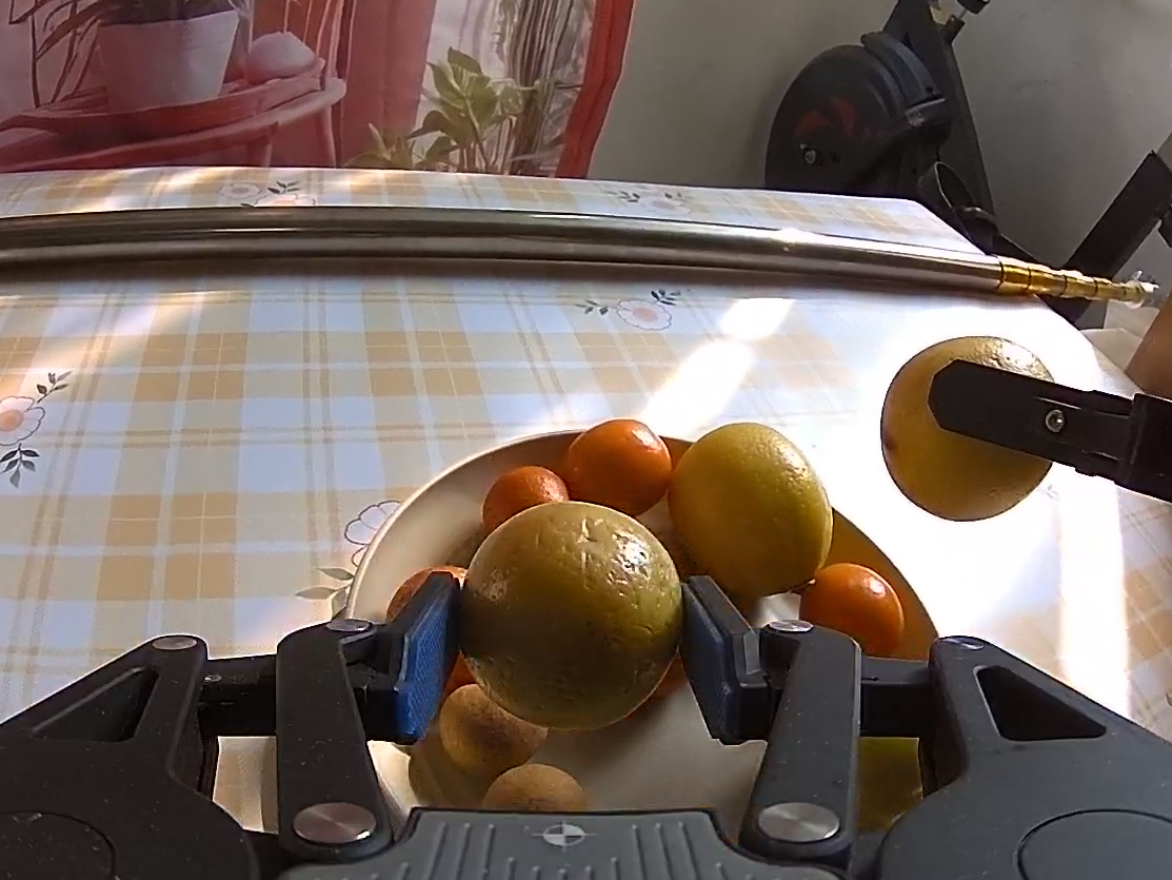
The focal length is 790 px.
Q: Across, is the greenish-yellow orange bigger than 9 centimetres? Answer yes or no.
A: No
Q: Find the depth of the greenish-yellow orange. [cm]
A: 12.5 centimetres
Q: What's the camera's distance to the metal pole? [cm]
A: 40.4 centimetres
Q: How far away from the viewer does the checked bench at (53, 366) sit? [cm]
A: 30.0 centimetres
